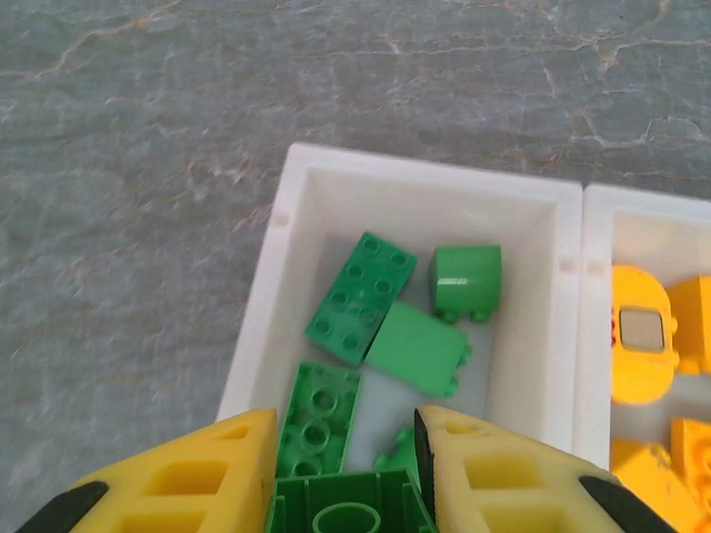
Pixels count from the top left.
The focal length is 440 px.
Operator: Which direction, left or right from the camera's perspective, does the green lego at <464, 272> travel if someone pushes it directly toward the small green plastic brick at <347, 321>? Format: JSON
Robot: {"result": "left"}
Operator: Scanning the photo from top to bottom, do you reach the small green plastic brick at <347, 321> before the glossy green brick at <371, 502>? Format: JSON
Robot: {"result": "yes"}
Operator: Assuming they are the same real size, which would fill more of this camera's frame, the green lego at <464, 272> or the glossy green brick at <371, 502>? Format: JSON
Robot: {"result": "the glossy green brick"}
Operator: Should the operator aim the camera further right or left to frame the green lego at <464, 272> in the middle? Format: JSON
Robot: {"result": "right"}
